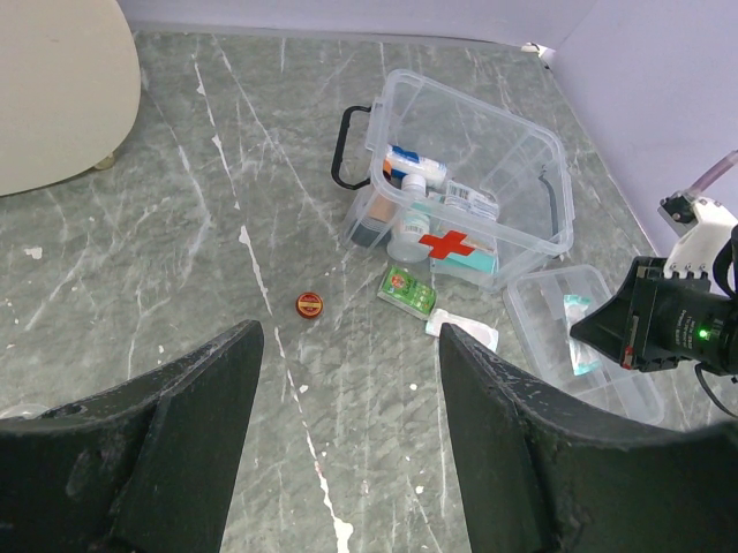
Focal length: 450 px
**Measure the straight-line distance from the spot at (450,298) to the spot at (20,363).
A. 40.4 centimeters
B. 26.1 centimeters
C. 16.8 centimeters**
A.

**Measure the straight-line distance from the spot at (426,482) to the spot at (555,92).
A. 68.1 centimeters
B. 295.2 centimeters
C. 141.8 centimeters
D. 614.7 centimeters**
A.

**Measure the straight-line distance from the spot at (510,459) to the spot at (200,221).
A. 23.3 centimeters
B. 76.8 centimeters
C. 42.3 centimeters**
C.

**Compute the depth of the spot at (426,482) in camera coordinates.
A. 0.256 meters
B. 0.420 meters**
B.

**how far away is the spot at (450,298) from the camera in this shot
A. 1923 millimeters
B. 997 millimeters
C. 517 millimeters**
C.

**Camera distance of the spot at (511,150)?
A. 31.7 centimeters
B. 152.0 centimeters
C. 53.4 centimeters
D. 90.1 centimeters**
C.

